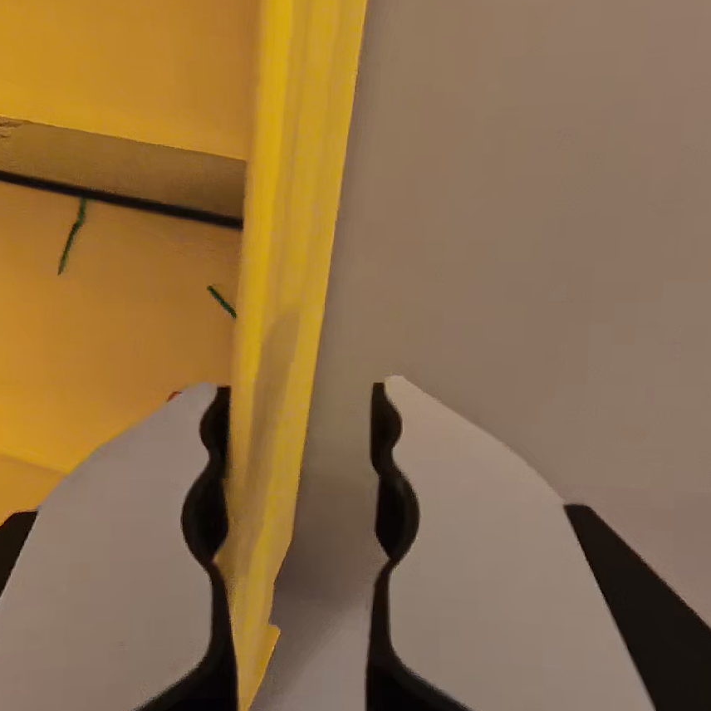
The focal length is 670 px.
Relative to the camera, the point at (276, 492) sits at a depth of 17.2 centimeters.
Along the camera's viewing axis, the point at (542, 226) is 19.1 centimeters out.
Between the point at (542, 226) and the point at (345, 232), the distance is 5.5 centimeters.
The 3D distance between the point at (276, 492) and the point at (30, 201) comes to 13.2 centimeters.
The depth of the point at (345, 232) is 20.5 centimeters.
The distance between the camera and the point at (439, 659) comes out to 7.0 centimeters.
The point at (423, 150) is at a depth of 19.2 centimeters.
